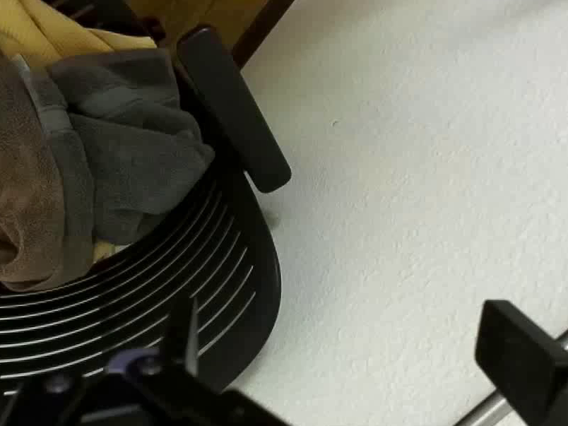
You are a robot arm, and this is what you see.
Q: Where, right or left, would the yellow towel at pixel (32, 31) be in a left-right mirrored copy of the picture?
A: Right.
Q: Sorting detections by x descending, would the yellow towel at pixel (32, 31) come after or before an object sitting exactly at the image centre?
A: After.
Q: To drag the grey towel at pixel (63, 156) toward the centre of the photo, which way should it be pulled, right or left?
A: Right.
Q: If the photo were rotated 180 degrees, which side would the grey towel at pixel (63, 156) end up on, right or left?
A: Right.
